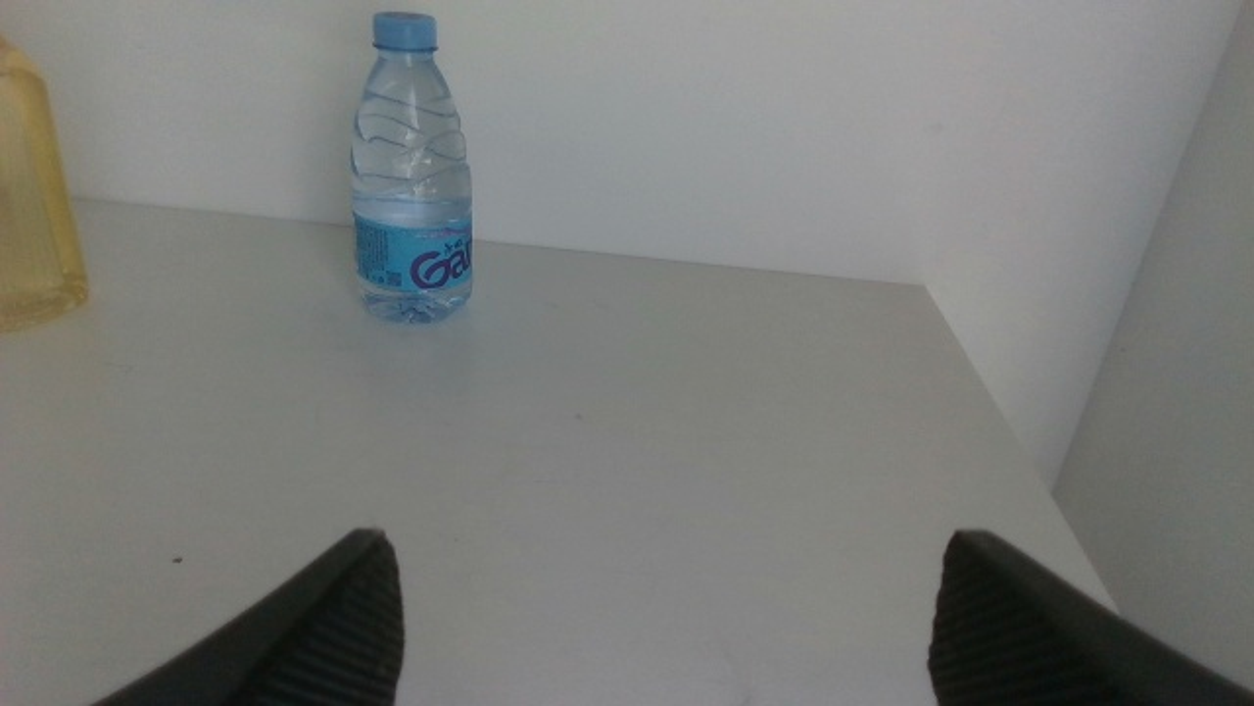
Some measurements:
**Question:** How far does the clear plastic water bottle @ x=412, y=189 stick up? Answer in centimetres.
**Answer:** 16.0 centimeters

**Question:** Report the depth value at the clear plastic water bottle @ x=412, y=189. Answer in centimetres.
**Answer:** 48.3 centimeters

